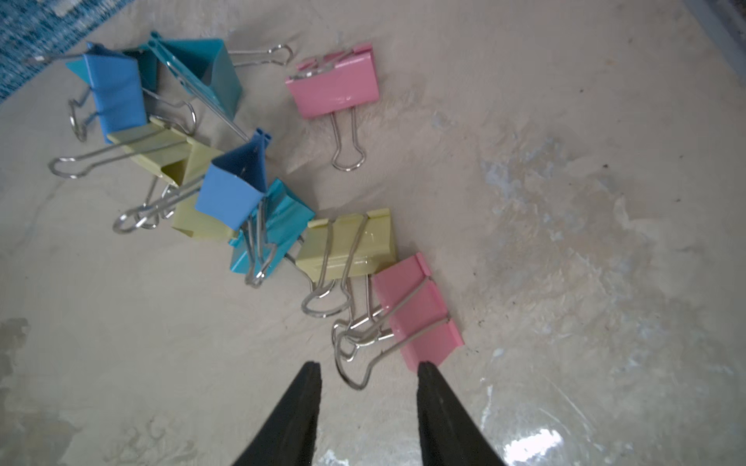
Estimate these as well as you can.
Measure how far the pink clip near (415, 311) is from the gripper's fingertips. Give it in cm. Round it.

5 cm

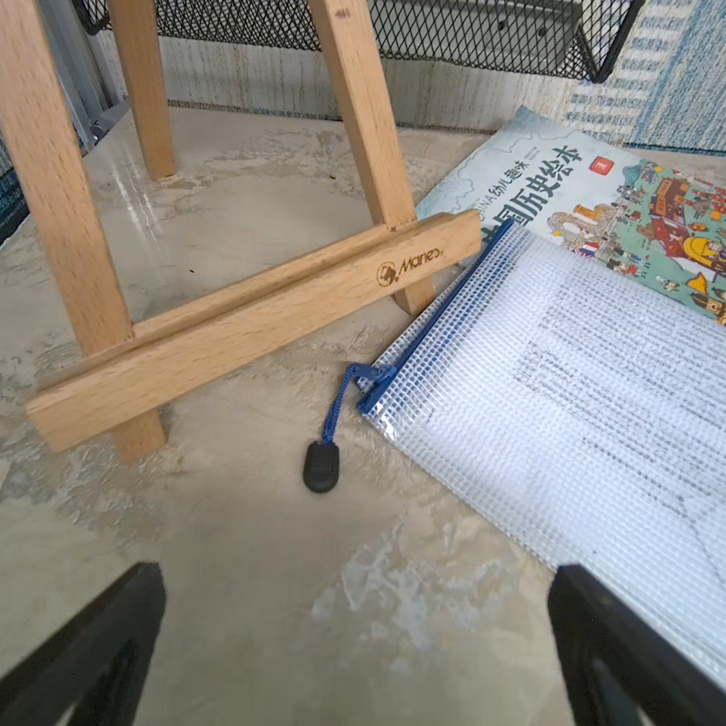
Measure how far the wooden easel near (239, 327) is from the gripper's fingertips. Give it in cm. Round it.

9 cm

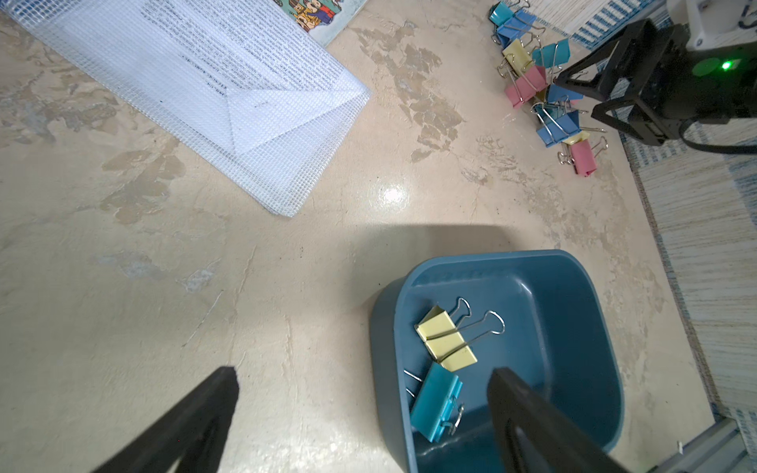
Measure how far the yellow binder clip near (444, 337) is from the gripper's fingertips. Give it in cm. Round it.

17 cm

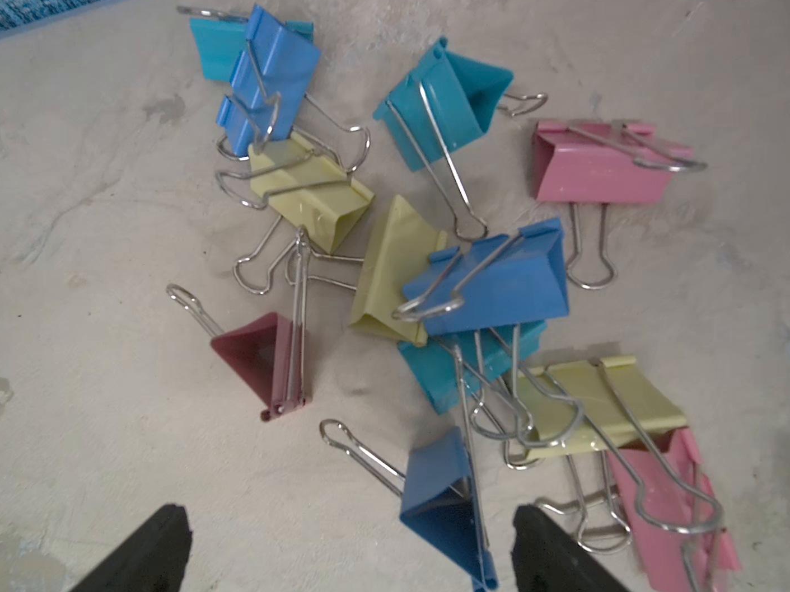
Measure how far the blue clip near (440, 495) is from the gripper's fingertips. Give it in cm. Round it.

4 cm

